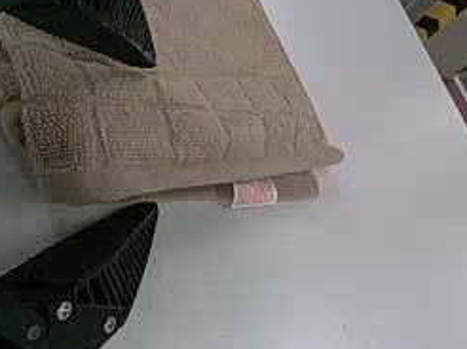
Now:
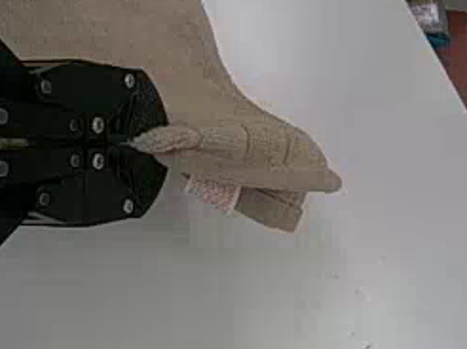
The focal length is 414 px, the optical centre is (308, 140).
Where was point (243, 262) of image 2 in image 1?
[279, 322]
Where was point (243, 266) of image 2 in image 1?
[279, 327]
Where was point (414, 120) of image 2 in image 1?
[443, 165]
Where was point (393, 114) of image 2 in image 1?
[423, 157]
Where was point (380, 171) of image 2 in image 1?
[416, 218]
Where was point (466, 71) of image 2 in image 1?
hidden
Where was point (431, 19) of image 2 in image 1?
hidden
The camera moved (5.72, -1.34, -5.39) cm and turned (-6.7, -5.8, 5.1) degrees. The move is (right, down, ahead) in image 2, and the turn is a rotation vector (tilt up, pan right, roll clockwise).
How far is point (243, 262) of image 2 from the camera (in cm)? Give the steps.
Match in image 1: (279, 322)
Lens distortion: small
Corrected for the turn = (279, 322) rotated by (6.7, 5.8, -5.1) degrees = (335, 267)
Parallax in x = 335 − 243 = 92 px
Pixels from centre = 335 − 308 = 27 px
Depth = (focal length × move right − pixels from centre × move ahead) / parallax = (414 × 5.72 − 27 × (-5.39)) / 92 = (2368.08 − (-145.53)) / 92 = 2513.61 / 92 = 27.3 cm
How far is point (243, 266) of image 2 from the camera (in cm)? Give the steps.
Match in image 1: (279, 327)
Lens distortion: small
Corrected for the turn = (279, 327) rotated by (6.7, 5.8, -5.1) degrees = (335, 271)
Parallax in x = 335 − 243 = 92 px
Pixels from centre = 335 − 308 = 27 px
Depth = (focal length × move right − pixels from centre × move ahead) / parallax = (414 × 5.72 − 27 × (-5.39)) / 92 = (2368.08 − (-145.53)) / 92 = 2513.61 / 92 = 27.3 cm
